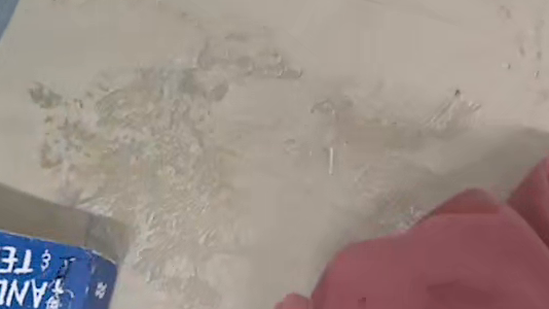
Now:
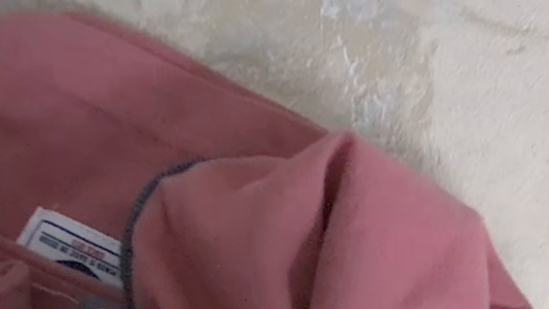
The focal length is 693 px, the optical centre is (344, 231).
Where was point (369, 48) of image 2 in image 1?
out of view
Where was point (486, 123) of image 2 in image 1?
out of view
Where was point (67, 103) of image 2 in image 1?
out of view
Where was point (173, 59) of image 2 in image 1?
out of view
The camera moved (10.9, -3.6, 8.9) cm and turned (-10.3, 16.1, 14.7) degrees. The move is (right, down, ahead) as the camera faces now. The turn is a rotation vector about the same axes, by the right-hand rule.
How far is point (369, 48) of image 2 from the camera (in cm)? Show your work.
Match in image 1: out of view, so can't triangulate
Estimated depth: about 22.0 cm
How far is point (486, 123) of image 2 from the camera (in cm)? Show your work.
Match in image 1: out of view, so can't triangulate
Estimated depth: about 22.1 cm
